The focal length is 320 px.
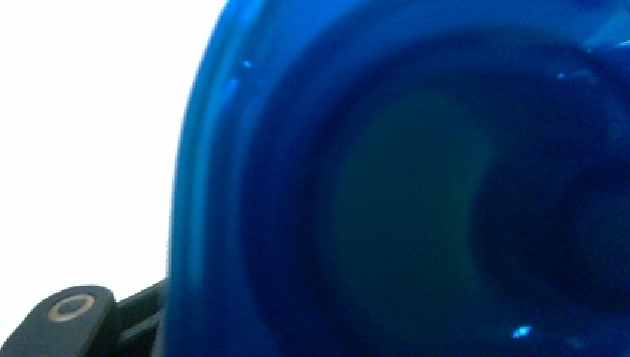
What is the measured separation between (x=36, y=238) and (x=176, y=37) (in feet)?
0.57

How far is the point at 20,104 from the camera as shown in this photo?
23.6 centimetres

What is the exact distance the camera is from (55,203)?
228 mm

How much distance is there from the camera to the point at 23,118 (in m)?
0.23

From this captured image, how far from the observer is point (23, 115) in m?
0.24

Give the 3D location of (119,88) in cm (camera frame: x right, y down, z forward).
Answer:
(-14.3, -6.6, 23.5)

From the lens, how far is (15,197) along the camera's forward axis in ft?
0.75

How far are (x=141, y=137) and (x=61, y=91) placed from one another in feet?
0.24

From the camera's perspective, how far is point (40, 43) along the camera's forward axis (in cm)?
24.1

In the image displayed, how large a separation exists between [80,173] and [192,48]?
120 mm

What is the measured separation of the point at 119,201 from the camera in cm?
22.6

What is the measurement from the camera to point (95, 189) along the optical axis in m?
0.23

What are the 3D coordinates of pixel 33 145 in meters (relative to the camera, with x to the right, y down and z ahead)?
(-0.205, -0.025, 0.233)

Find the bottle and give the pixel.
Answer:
[415,194]

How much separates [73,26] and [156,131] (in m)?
0.11
